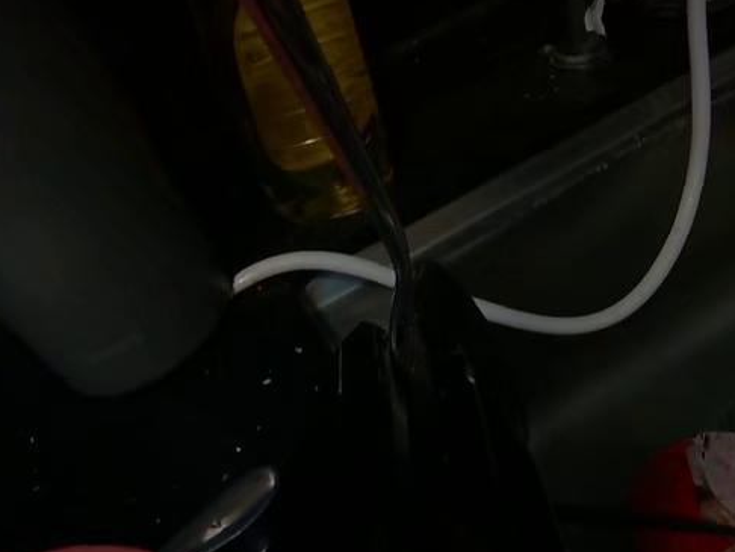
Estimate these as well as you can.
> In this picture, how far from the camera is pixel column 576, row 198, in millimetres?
about 408 mm
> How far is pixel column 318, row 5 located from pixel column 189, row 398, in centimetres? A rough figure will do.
about 22 cm
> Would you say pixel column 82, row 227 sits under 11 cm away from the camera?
no
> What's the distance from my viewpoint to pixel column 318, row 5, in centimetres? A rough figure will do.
about 33 cm
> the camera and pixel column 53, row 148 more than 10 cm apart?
yes
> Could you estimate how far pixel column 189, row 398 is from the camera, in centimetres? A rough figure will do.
about 29 cm
